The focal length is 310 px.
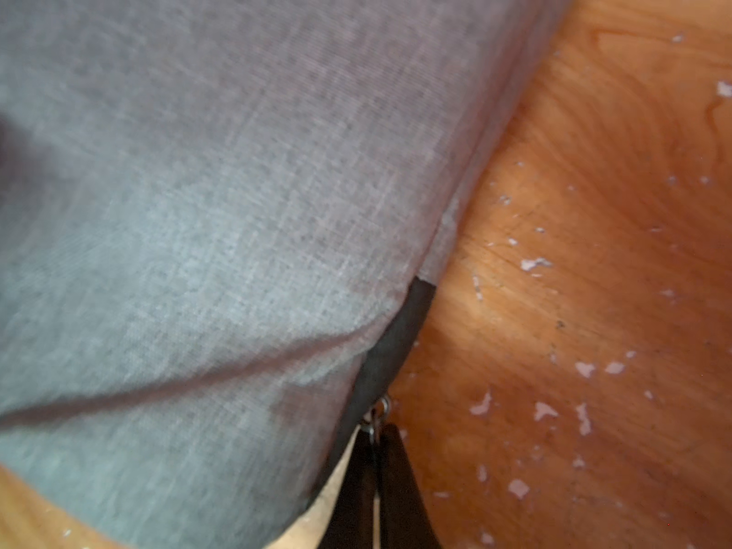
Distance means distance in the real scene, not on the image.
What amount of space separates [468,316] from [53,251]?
110 mm

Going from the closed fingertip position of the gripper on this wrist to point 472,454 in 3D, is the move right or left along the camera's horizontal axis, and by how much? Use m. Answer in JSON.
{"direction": "right", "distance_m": 0.028}

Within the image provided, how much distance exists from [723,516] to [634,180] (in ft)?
0.305

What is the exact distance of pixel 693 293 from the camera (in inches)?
3.43

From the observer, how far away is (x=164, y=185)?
7.3 centimetres

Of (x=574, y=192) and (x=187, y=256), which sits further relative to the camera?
(x=574, y=192)

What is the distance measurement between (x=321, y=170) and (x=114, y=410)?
7.2 cm

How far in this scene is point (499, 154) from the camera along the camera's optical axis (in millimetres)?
101

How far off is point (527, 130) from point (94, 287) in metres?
0.129

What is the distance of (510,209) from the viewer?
0.327ft

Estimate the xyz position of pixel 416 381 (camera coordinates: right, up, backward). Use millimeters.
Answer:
(17, -33, -100)

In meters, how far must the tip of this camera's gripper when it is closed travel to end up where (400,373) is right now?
0.021

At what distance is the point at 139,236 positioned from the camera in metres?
0.073

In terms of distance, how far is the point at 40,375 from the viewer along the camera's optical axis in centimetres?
7.7

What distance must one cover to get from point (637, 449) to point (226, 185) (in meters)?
0.131

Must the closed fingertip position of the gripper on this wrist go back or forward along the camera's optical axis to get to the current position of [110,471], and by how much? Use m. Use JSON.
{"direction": "back", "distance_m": 0.020}

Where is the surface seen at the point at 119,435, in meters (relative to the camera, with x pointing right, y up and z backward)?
(-0.057, -0.035, -0.075)

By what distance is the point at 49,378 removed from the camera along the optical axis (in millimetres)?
77

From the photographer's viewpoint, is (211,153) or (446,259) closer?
(211,153)

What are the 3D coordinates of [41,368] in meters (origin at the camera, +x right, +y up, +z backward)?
(-0.077, -0.021, -0.077)

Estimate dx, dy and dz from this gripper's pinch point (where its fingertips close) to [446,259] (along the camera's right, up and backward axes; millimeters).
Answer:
(21, 55, -5)

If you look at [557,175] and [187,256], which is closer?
[187,256]

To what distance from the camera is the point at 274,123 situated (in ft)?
0.238

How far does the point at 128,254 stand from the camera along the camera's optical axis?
73 millimetres

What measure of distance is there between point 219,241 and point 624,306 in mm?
116
